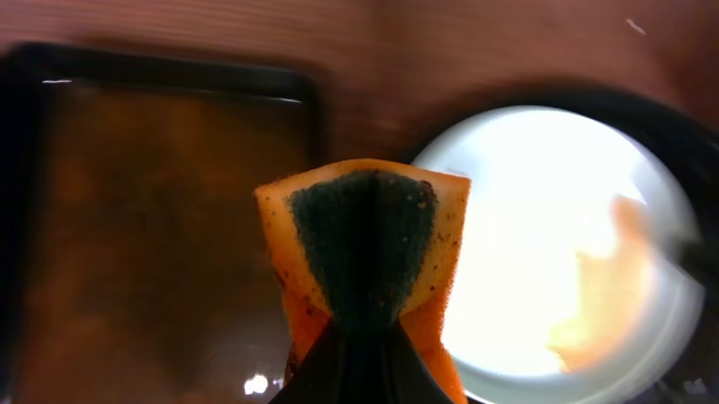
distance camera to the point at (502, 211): 243 mm.
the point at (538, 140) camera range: 239 mm.
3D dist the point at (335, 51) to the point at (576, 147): 174 mm.
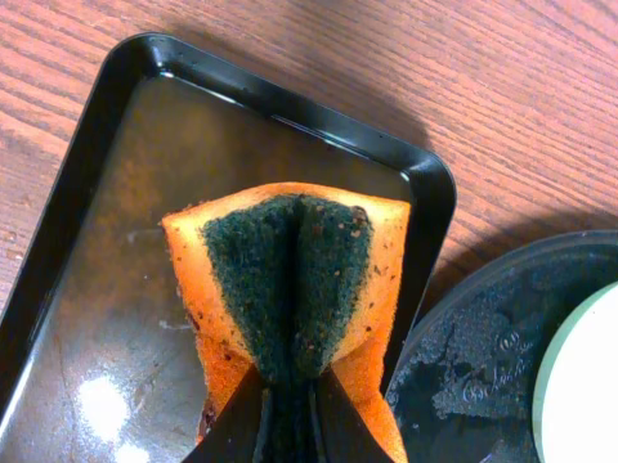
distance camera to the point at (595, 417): 280 mm.
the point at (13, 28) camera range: 210 mm.
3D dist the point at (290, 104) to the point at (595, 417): 280 mm.
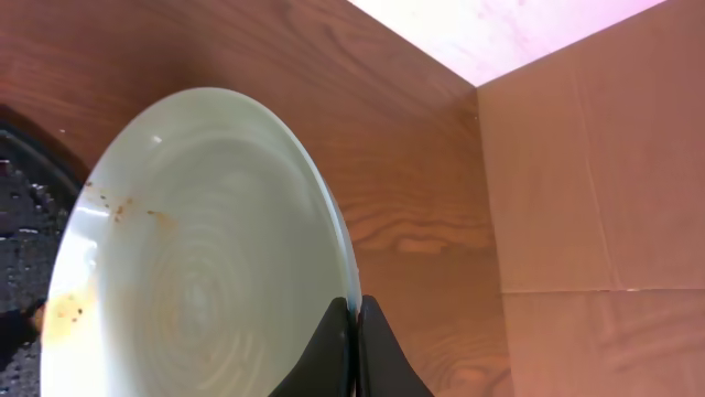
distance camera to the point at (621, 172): 547 mm.
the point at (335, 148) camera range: 431 mm.
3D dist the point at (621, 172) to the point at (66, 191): 686 mm.
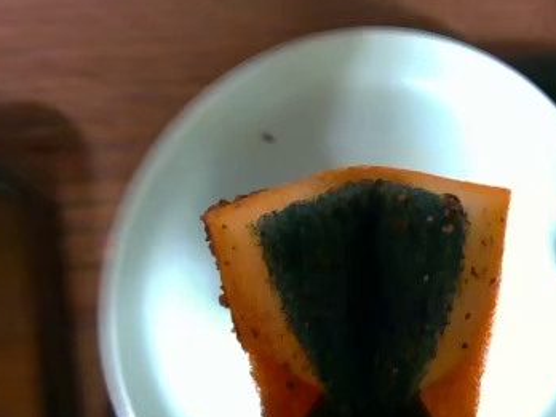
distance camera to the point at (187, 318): 192 mm.
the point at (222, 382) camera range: 196 mm.
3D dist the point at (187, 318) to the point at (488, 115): 135 mm.
